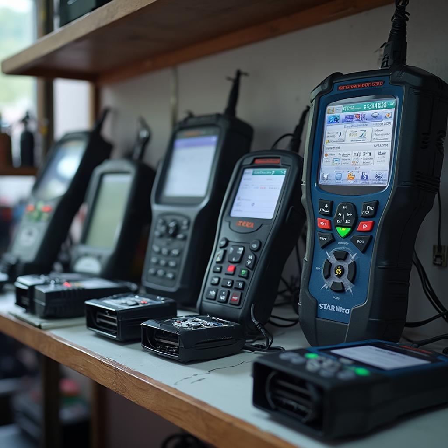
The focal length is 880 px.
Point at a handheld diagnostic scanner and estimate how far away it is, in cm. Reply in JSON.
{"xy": [191, 199], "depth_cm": 89.7}
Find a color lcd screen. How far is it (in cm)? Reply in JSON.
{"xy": [379, 357], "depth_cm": 60.6}
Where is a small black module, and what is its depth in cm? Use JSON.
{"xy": [192, 337], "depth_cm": 69.1}
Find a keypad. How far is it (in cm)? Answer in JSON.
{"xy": [168, 248], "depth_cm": 89.1}
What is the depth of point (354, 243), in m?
0.694
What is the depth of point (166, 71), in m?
1.141
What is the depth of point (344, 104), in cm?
73.2
